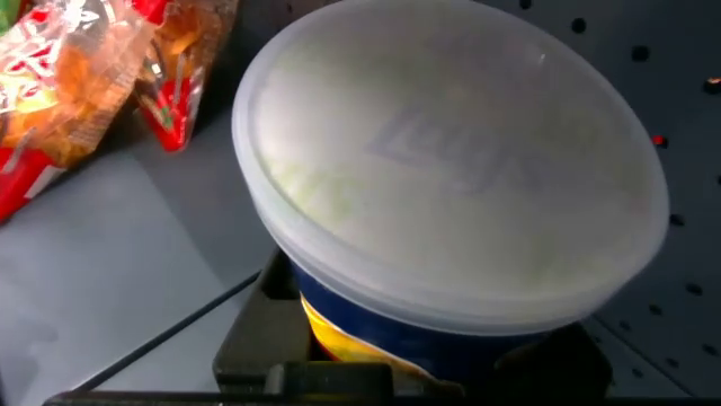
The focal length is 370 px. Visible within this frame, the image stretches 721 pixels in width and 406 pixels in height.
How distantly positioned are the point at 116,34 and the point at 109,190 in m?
0.127

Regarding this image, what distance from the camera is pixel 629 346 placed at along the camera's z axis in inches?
8.53

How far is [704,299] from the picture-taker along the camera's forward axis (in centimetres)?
17.4

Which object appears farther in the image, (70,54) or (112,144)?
(112,144)

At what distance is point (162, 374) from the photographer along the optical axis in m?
0.231

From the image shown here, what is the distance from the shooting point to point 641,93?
0.153 metres

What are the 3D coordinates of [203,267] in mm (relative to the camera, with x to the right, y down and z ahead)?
(-117, 47, 279)

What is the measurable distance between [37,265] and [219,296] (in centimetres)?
13.5

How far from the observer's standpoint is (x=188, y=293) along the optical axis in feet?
0.873

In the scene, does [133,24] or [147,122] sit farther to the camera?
[147,122]

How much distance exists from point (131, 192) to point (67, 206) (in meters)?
0.048

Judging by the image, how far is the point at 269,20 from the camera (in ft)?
1.165

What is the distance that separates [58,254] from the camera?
0.278 meters

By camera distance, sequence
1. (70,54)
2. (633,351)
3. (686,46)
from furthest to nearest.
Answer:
(70,54)
(633,351)
(686,46)

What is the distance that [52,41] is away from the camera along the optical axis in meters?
0.272

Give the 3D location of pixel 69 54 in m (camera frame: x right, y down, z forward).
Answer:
(-0.211, -0.109, 0.271)

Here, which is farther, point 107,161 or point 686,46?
point 107,161

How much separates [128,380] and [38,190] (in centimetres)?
19.2

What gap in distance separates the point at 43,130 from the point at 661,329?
0.437 m

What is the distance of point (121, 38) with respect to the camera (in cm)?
27.6

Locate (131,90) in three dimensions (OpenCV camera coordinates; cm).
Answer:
(-18.6, -9.3, 30.3)

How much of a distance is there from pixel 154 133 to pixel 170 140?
2.6 cm

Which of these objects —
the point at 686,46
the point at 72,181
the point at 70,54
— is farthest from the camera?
the point at 72,181
